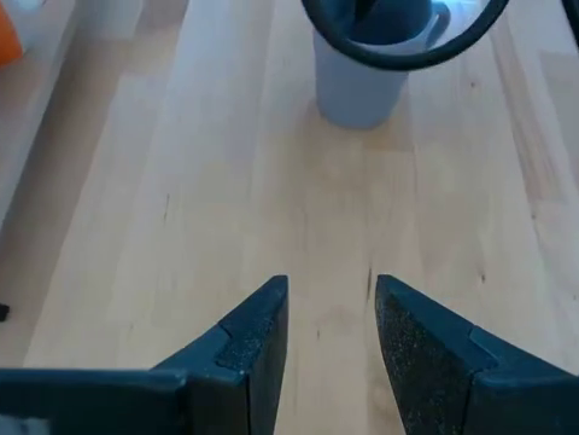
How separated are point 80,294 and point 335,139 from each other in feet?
0.80

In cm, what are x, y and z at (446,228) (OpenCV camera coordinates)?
(12.9, 0.9, 31.7)

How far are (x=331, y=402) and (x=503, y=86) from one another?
342 mm

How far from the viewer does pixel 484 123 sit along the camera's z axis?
0.37 meters

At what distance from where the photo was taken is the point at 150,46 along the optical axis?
0.40 m

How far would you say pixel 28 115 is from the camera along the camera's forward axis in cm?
30.9

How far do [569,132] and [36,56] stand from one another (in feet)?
1.60

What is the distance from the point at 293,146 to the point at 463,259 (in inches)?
6.72

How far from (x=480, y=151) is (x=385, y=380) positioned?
220 mm

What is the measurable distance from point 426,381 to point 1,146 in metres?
0.34

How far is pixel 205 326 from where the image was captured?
0.919 ft

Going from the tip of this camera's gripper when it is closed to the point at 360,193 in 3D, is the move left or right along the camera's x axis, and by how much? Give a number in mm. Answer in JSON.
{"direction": "right", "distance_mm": 48}

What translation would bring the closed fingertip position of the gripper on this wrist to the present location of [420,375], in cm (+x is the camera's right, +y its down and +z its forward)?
(1.4, 1.1, -3.4)

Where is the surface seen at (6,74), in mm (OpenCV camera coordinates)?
(-236, -119, 327)

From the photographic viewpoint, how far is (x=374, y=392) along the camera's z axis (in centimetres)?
26.2

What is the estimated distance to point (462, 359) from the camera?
0.200 feet

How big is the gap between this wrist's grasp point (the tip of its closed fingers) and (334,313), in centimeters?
18.4

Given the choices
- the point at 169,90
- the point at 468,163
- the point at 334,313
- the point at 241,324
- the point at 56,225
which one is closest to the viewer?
the point at 241,324

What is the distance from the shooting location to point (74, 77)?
382mm

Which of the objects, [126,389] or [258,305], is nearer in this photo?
[126,389]

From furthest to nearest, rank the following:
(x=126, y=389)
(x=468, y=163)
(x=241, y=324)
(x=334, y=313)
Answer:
(x=468, y=163) > (x=334, y=313) > (x=241, y=324) > (x=126, y=389)

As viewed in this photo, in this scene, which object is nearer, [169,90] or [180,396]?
[180,396]

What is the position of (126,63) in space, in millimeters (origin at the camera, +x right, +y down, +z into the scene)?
(-163, -154, 392)

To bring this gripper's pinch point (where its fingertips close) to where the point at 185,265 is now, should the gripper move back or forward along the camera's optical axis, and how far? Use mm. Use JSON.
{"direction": "forward", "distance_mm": 191}

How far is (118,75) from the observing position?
38.4cm

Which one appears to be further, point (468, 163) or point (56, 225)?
point (468, 163)

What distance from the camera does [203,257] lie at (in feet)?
0.99
